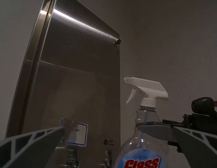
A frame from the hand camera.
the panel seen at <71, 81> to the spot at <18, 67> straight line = 13.5 centimeters
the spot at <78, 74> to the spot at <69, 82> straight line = 4.5 centimeters
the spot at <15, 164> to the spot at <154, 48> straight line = 88.8 centimeters
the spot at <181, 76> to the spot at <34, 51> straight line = 62.0 centimeters
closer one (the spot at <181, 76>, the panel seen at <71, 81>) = the panel seen at <71, 81>
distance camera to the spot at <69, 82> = 43.1 centimeters
